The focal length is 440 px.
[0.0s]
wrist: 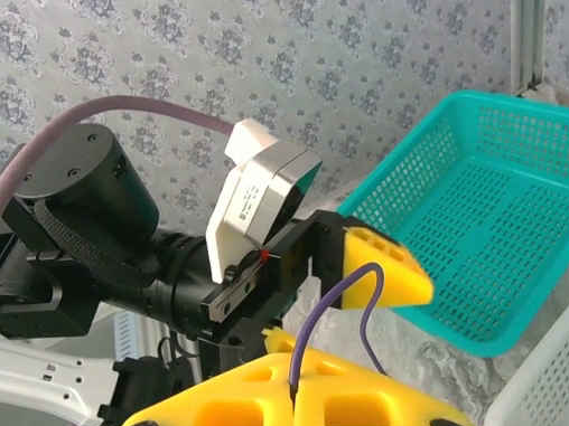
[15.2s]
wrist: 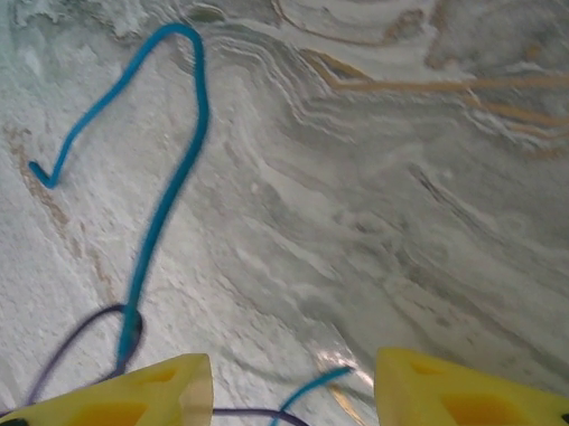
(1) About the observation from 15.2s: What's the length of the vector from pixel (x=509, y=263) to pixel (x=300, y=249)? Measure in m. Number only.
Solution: 0.050
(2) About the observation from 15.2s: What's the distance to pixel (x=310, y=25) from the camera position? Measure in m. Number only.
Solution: 0.112
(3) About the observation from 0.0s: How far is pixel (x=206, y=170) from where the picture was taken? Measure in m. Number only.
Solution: 0.712
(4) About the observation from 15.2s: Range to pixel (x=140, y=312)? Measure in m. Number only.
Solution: 0.155
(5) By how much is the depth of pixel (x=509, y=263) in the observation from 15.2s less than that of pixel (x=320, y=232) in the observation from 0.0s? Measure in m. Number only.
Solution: 0.185
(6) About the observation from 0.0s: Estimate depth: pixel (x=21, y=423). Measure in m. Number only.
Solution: 0.610
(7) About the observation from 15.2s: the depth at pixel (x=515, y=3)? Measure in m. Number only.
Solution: 0.085
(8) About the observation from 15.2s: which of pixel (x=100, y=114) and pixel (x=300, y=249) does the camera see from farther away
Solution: pixel (x=100, y=114)
